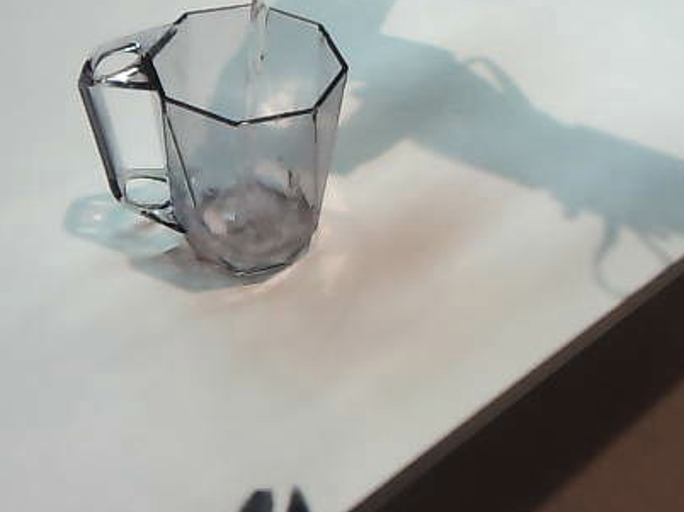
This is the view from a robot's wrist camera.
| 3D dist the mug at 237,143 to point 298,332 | 10 centimeters |
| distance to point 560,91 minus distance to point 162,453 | 17 centimeters |
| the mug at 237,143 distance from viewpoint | 30 centimeters |
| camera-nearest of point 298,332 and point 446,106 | point 298,332 |
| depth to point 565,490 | 112 centimeters |
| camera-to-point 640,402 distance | 123 centimeters |
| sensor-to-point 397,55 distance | 49 centimeters |
